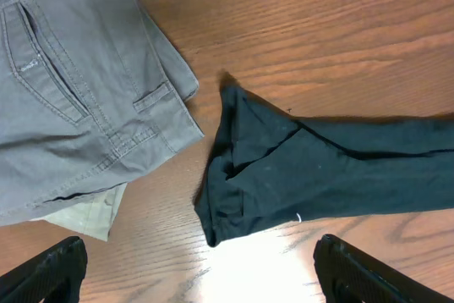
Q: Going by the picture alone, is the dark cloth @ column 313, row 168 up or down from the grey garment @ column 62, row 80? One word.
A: down
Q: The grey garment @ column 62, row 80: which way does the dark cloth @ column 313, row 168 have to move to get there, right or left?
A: left
